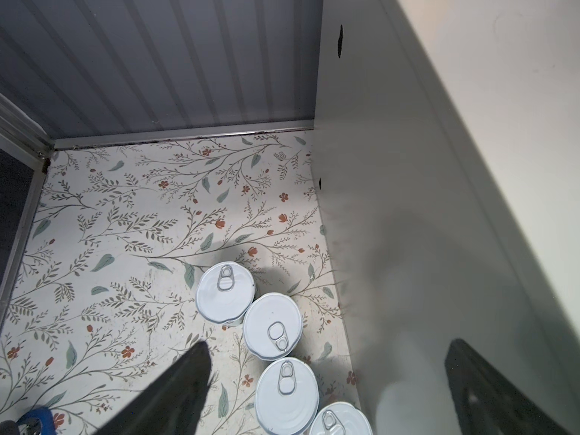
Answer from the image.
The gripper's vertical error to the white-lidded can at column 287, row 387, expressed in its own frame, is 21.9 cm down.
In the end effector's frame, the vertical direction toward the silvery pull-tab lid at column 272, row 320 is down.
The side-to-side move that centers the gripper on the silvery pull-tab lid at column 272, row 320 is 7.0 cm left.
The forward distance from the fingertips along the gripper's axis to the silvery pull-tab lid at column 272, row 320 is 17.1 cm.
